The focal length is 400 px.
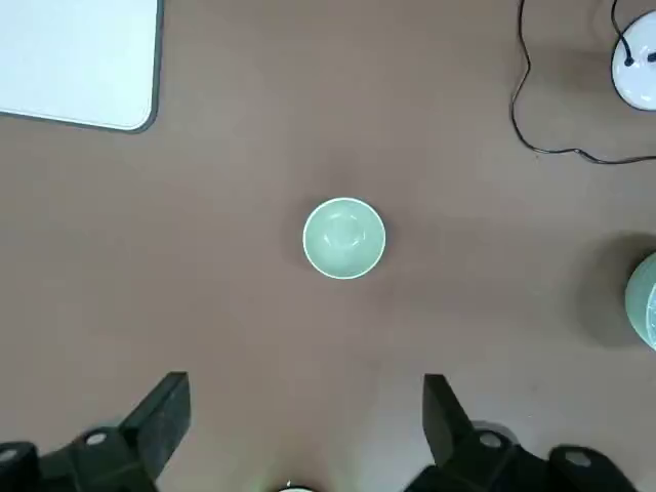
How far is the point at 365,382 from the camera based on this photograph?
2.240ft

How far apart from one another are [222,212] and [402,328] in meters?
0.347

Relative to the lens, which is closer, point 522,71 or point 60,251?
point 522,71

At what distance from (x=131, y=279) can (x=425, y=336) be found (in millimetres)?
492

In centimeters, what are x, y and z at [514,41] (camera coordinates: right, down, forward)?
(27.1, -31.0, 58.0)

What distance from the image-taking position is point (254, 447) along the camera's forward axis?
27.71 inches

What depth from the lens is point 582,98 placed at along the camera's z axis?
59.8 cm

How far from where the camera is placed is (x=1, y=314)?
0.645 meters

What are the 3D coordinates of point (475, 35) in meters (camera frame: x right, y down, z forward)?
(0.213, -0.317, 0.577)

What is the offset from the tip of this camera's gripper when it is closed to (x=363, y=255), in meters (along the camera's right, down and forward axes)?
(0.060, -0.044, 0.456)

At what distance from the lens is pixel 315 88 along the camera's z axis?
0.588 metres

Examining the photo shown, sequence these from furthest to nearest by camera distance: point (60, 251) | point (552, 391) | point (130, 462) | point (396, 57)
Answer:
point (552, 391), point (60, 251), point (396, 57), point (130, 462)

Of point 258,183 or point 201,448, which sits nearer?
point 258,183

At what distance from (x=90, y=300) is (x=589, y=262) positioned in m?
0.820

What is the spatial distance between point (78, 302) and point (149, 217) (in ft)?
0.620

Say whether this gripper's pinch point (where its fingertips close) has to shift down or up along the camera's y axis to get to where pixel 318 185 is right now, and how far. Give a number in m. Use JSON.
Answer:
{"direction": "up", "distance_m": 0.154}

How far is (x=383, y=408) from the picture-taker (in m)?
0.693

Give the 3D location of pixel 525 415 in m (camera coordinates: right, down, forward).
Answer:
(0.348, 0.292, 0.702)

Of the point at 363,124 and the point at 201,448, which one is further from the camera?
the point at 201,448

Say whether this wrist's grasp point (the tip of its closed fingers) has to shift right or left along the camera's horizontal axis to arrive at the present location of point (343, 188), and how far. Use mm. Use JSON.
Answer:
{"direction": "right", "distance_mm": 30}

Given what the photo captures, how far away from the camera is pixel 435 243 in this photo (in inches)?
25.11

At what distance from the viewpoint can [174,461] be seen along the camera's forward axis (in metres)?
0.707

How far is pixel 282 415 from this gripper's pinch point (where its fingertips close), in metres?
0.590

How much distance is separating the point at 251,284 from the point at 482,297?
38.0cm

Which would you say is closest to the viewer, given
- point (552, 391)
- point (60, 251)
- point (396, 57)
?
point (396, 57)

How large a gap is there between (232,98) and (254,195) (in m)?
0.145

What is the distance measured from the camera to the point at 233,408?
68.8cm
